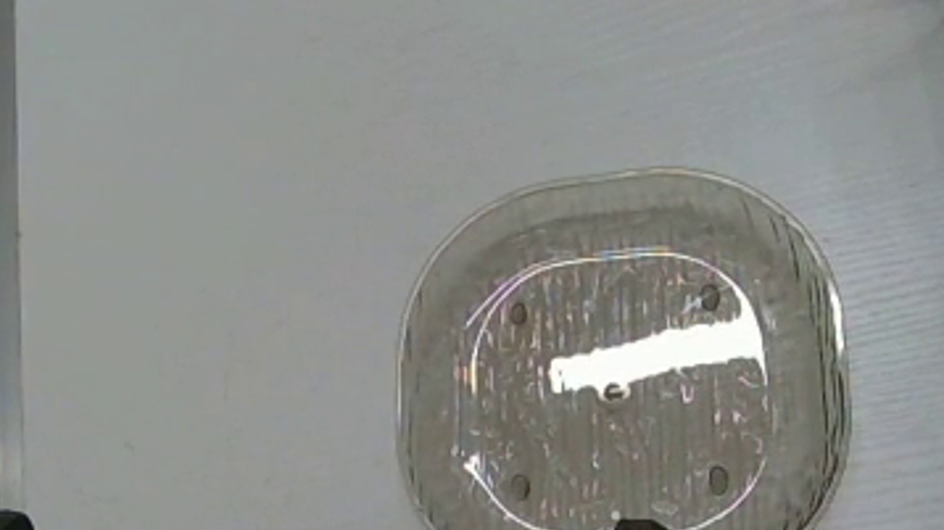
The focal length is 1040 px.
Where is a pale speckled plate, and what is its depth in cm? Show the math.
Position in the image: (626, 349)
Opposite edges: (400, 414), (841, 353)
Apparent size = sqrt((841 - 400)**2 + (414 - 353)**2) = 445 px
Real size ~ 14.8 cm
Depth = focal length * real size / apparent size = 1040 * 14.8 / 445 = 34.6 cm
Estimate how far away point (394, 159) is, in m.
0.403
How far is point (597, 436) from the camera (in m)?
0.349
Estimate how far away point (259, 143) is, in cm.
42.9
